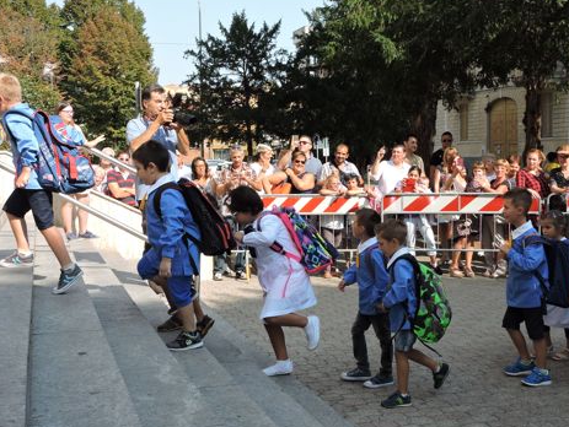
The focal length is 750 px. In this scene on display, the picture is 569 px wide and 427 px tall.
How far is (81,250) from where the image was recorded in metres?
9.54

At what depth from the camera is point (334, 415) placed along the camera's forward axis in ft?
16.6

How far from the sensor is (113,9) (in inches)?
2149

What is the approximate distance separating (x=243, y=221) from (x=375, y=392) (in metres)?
1.62

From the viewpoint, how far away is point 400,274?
16.9ft

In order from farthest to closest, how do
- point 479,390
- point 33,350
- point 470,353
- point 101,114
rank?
point 101,114
point 470,353
point 479,390
point 33,350

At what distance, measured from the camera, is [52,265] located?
7.40 metres

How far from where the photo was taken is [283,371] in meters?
5.82

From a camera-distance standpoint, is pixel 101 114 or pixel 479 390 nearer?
pixel 479 390

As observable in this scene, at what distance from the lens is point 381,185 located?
11.8 metres

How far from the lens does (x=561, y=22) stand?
1644 centimetres

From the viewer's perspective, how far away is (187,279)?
18.4 ft

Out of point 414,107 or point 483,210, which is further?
point 414,107

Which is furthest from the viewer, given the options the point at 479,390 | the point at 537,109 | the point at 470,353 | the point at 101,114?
the point at 101,114

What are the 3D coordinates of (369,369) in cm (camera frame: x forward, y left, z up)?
(592, -67, -124)

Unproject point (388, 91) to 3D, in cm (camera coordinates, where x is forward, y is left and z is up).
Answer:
(2215, -308, 361)

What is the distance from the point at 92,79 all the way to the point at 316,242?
44320 millimetres

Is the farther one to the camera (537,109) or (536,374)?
(537,109)

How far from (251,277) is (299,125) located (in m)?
23.5

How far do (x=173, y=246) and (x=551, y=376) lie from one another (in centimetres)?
315

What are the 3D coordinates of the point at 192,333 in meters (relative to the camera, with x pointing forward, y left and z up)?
(5.73, 0.71, -0.92)

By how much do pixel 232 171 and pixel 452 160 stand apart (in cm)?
360

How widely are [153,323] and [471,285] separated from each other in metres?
5.21
